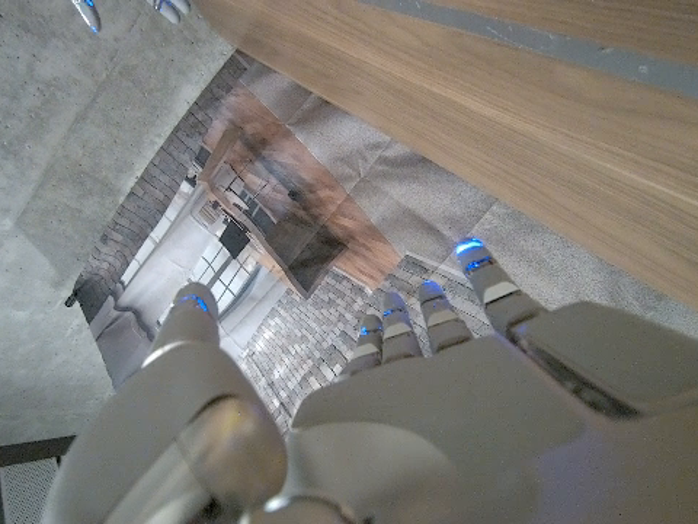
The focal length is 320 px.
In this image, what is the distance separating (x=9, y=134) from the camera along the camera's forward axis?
0.660 meters

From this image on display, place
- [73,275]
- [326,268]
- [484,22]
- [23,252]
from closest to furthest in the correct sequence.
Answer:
[484,22] → [326,268] → [23,252] → [73,275]

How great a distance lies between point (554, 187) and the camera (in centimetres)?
38.5

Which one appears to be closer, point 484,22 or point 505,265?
point 484,22

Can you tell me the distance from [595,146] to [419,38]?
183 mm

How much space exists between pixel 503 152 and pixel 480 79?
98 millimetres

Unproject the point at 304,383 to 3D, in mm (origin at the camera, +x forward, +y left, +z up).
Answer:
(574, 83, -205)

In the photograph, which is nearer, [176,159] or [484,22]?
[484,22]

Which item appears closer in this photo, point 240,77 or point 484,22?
point 484,22

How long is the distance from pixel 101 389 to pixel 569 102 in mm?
1636

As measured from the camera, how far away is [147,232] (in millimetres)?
822

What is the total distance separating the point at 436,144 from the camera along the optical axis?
1.640ft

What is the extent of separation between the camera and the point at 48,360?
986 millimetres

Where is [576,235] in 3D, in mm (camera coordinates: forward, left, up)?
(435, -277, 29)

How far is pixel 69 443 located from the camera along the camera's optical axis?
121.8 centimetres

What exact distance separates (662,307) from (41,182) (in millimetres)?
1219

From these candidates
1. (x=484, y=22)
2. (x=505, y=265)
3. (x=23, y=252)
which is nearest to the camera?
(x=484, y=22)

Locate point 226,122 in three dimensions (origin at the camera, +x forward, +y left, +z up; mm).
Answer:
(810, 318, 326)

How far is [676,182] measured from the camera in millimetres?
277

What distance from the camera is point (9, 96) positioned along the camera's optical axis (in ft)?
2.080

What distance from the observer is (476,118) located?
384 mm

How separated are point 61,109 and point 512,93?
0.936 m

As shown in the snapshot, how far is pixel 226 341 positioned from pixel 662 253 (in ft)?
2.154
